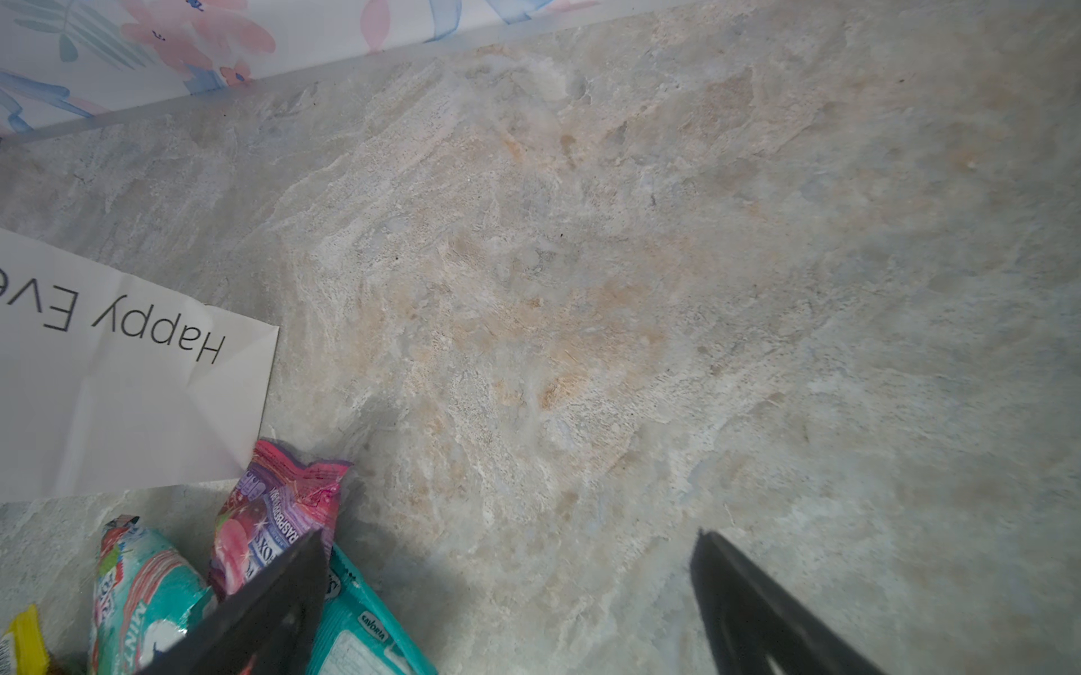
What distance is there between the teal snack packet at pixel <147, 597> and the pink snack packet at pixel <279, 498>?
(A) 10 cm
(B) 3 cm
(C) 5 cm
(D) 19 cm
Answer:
A
